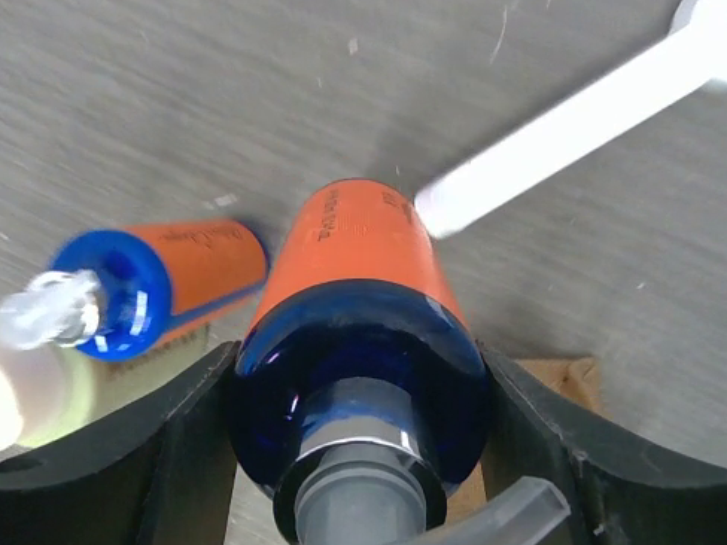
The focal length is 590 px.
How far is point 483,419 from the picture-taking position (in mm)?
119

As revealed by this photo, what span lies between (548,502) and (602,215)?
0.28m

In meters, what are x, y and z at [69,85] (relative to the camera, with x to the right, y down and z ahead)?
(-0.190, -0.120, 0.378)

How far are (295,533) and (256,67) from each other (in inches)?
12.30

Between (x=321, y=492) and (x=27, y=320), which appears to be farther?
(x=27, y=320)

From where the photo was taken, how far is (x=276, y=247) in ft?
1.21

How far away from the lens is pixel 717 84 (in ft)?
1.02

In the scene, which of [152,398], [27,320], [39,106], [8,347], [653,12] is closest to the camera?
[152,398]

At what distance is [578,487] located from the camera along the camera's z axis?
0.07 metres

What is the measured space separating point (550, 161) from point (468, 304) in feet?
0.31

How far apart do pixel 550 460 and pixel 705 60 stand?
0.29 m

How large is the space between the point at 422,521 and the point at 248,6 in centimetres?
33.6

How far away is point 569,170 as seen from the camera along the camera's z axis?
331 millimetres

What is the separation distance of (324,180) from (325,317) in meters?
0.25

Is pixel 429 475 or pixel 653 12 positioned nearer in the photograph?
pixel 429 475

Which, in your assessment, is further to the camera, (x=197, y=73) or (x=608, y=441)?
(x=197, y=73)

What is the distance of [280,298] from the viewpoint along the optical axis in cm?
12.7

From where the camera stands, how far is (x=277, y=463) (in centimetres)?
11.8

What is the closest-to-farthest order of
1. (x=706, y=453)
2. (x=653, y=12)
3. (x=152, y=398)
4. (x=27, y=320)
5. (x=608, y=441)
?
(x=608, y=441), (x=152, y=398), (x=27, y=320), (x=653, y=12), (x=706, y=453)

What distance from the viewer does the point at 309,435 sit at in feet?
0.33

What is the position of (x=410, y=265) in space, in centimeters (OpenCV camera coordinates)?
(1.1, -0.2, 13.9)

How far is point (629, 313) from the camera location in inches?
13.19

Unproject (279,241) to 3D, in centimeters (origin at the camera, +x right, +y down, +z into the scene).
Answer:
(-5.2, -1.9, 36.7)
